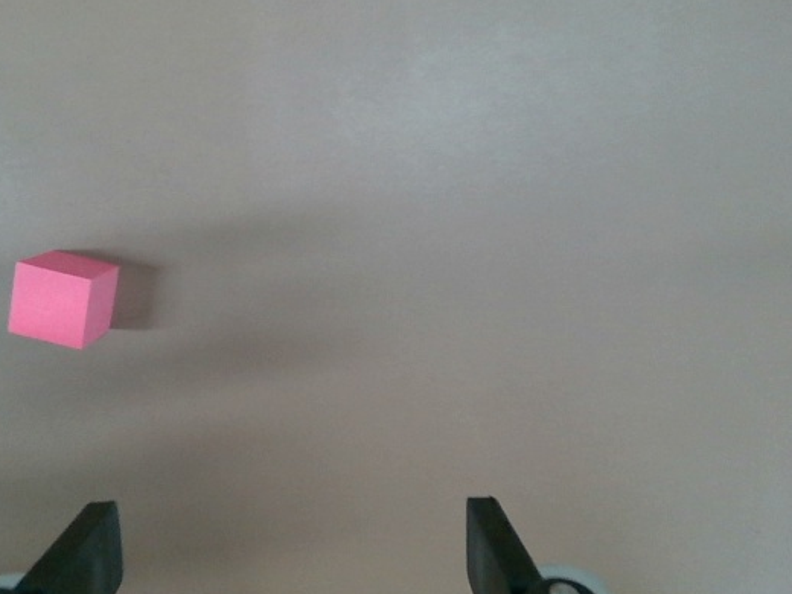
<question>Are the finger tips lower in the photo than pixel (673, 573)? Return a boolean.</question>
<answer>False</answer>
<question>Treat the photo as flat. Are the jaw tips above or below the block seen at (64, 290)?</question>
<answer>Below</answer>
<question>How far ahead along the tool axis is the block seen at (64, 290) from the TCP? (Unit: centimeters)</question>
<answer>30.5</answer>
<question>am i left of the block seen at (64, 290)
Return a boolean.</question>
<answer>False</answer>
